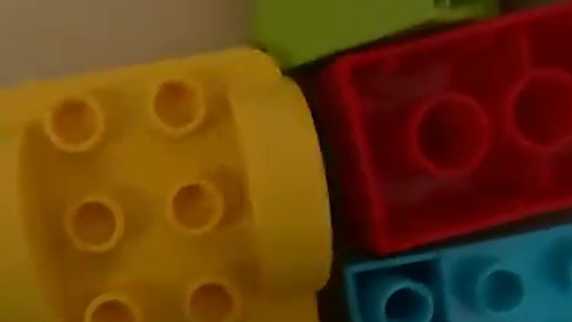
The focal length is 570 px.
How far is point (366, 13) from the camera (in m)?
0.087
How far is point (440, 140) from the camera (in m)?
0.096
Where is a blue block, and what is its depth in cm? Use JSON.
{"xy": [542, 318], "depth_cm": 10.0}
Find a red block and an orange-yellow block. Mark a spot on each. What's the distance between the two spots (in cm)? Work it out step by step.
Red block: at (460, 131), depth ≈ 9.4 cm
Orange-yellow block: at (140, 211), depth ≈ 9.1 cm
Difference in the image plane ≈ 5.4 cm
Depth difference = 9.4 - 9.1 = 0.3 cm
Straight-line distance = sqrt(difference in the image plane^2 + depth difference^2) = sqrt(5.4^2 + 0.3^2) = 5.4 cm
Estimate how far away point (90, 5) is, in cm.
10.9
